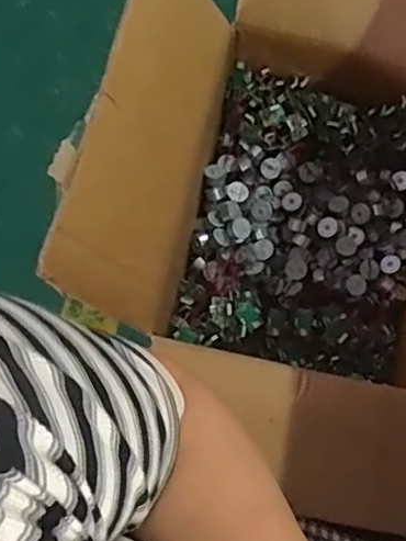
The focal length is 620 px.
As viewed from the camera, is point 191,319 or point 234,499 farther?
point 191,319

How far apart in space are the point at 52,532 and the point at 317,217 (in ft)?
1.863

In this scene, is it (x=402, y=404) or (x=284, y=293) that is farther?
(x=284, y=293)

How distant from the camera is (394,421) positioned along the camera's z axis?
0.543m

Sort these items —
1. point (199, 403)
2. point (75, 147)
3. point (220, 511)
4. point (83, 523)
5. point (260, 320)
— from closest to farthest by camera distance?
point (83, 523)
point (220, 511)
point (199, 403)
point (75, 147)
point (260, 320)

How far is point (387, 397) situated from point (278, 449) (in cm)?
11.9

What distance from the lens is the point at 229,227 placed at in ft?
2.293

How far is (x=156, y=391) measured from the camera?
31.2cm

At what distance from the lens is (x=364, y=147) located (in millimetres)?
733

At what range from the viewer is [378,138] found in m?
0.729

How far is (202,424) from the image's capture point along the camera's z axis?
0.344m

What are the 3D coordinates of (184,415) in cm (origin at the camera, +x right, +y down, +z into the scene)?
(-1.0, 8.1, 34.3)

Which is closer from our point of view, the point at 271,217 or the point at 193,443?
the point at 193,443

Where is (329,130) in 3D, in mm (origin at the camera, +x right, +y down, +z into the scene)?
(149, -160, 734)

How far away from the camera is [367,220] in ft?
2.325

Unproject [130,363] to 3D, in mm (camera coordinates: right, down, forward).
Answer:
(-35, 47, 308)

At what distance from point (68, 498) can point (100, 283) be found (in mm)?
350

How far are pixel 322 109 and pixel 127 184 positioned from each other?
299 millimetres

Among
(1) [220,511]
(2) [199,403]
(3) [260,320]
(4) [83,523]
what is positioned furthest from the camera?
(3) [260,320]

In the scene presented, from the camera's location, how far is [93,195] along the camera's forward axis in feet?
1.694

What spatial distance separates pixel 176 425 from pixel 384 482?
0.912 ft

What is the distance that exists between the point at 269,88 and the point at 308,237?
7.05 inches

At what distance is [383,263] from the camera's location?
713 millimetres
